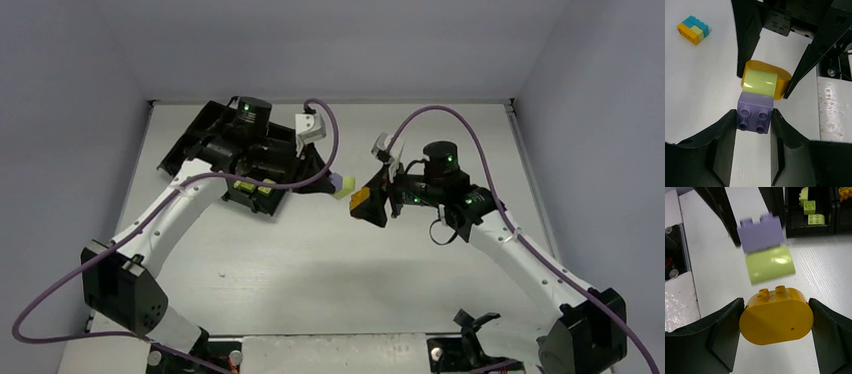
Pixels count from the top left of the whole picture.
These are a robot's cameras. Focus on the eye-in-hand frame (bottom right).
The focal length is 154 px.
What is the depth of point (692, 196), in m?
0.57
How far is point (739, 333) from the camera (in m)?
0.13
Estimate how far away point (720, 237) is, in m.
0.48
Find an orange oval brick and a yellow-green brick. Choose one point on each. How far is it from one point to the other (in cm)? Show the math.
Orange oval brick: at (776, 317), depth ≈ 12.5 cm
Yellow-green brick: at (769, 264), depth ≈ 10.6 cm
Difference across the image ≈ 4.2 cm
Depth difference = 12.5 - 10.6 = 1.9 cm
Total distance = sqrt(difference across the image^2 + depth difference^2) = sqrt(4.2^2 + 1.9^2) = 4.6 cm
